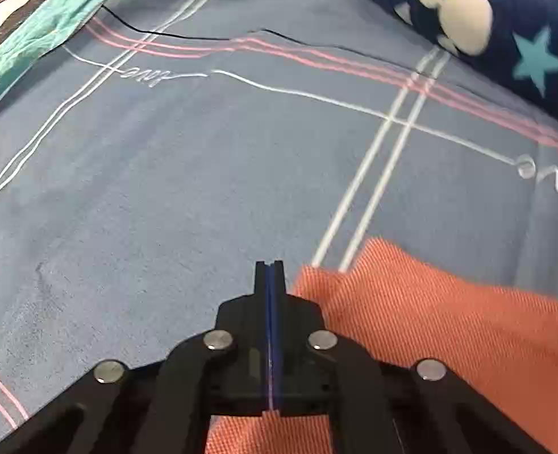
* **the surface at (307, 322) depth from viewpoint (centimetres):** 10.2
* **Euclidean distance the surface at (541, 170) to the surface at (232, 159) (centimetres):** 21.0
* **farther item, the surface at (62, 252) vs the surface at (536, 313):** surface at (62, 252)
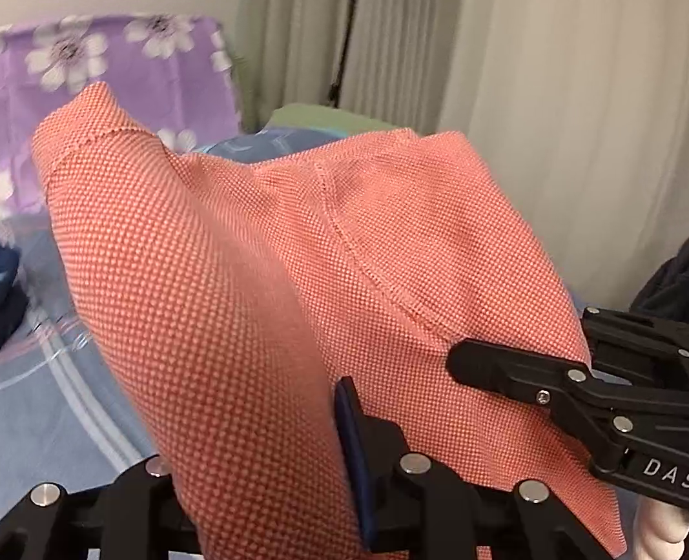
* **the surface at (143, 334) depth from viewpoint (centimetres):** 6.6
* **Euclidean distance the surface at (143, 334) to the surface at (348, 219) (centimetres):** 8.4
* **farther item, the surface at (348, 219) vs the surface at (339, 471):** surface at (348, 219)
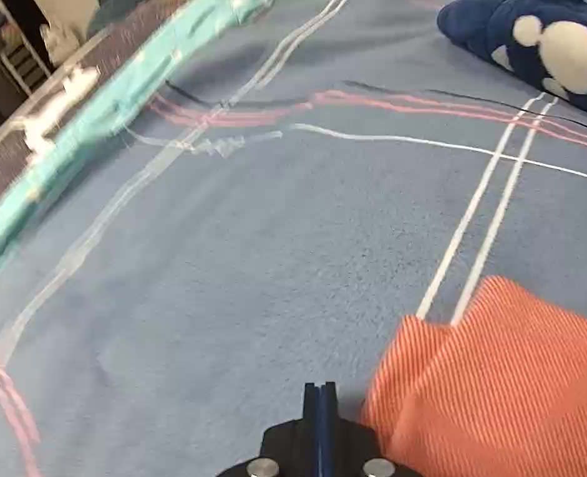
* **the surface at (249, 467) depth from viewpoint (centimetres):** 7.7
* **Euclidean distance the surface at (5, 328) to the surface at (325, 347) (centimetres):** 26.7
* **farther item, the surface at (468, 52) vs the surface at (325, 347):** surface at (468, 52)
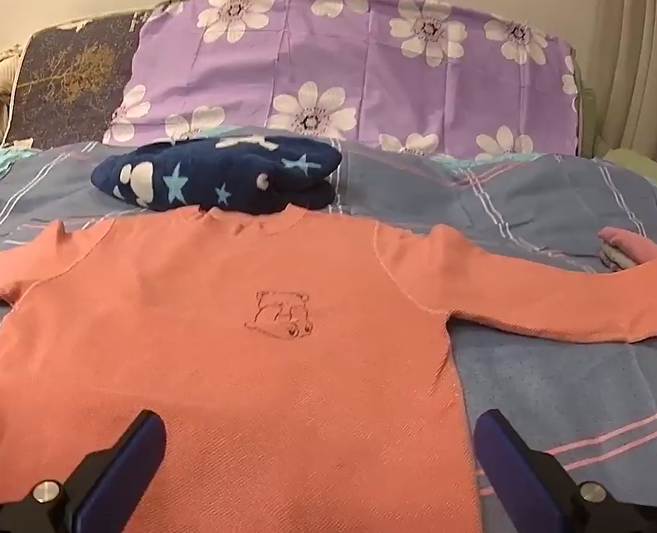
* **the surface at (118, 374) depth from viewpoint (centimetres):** 21.7
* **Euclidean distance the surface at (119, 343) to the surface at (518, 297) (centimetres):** 32.7
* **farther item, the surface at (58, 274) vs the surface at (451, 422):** surface at (58, 274)
